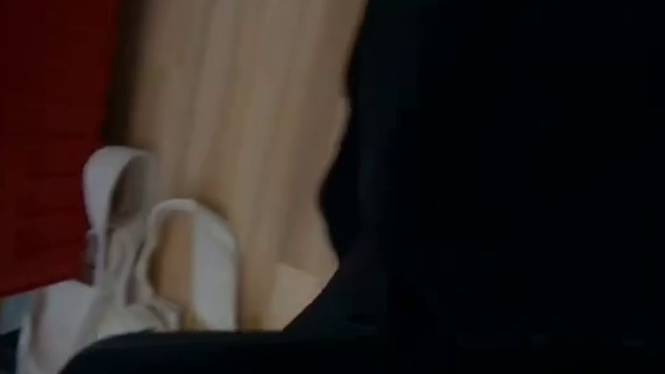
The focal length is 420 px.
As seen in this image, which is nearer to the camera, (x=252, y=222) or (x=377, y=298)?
(x=377, y=298)

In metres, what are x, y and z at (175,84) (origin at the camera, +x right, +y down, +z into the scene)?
(-0.149, -0.098, 0.403)

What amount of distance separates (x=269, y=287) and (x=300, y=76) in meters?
0.18

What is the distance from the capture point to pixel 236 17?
370 mm

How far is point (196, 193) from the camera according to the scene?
1.303ft

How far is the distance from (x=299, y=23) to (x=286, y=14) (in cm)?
1.5

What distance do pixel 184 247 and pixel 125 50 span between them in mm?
209

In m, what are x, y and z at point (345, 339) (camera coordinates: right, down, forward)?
(0.001, 0.014, 0.039)

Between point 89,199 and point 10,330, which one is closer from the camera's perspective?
point 89,199

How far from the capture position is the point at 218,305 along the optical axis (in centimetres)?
37.3

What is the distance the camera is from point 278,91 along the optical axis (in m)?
0.35

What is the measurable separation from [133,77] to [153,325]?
0.796ft

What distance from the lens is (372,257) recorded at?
0.09 metres

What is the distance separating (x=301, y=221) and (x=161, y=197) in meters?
0.16

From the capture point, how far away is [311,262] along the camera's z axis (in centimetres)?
34.8

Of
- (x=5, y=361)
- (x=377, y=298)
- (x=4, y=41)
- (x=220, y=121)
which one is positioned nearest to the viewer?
(x=377, y=298)

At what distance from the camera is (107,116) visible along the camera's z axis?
422 millimetres

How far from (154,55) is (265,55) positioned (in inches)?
5.07

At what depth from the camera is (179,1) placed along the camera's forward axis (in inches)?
15.62

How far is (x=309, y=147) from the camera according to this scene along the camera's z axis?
0.34 metres

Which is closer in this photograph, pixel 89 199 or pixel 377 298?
pixel 377 298

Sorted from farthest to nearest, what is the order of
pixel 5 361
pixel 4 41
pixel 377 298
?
pixel 5 361 → pixel 4 41 → pixel 377 298

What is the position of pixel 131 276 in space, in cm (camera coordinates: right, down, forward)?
(-19.1, 8.6, 40.8)
